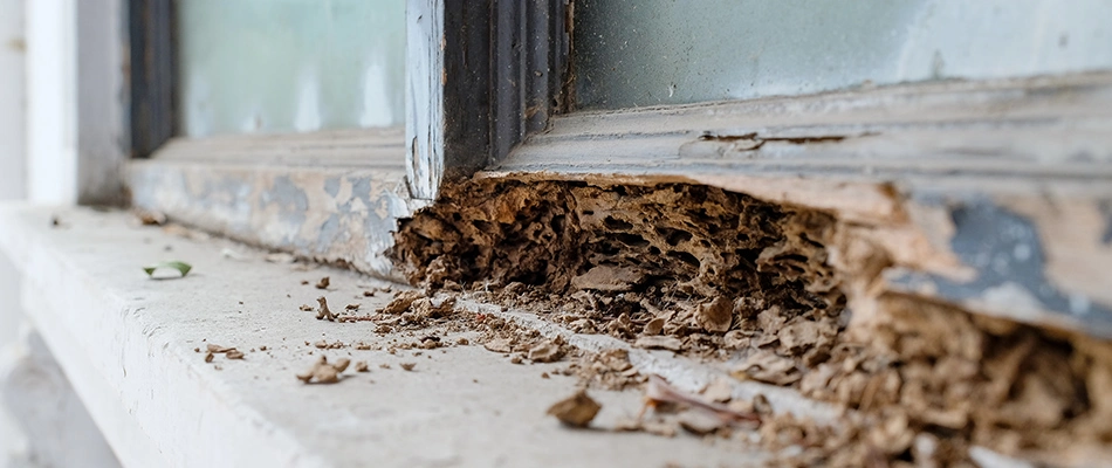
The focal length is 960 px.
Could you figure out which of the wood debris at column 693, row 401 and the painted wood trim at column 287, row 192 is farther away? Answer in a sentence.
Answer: Measured from the camera, the farther of the wood debris at column 693, row 401 and the painted wood trim at column 287, row 192 is the painted wood trim.
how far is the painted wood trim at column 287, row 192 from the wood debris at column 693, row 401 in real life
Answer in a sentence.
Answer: Taking depth into account, the wood debris at column 693, row 401 and the painted wood trim at column 287, row 192 are 369 millimeters apart.
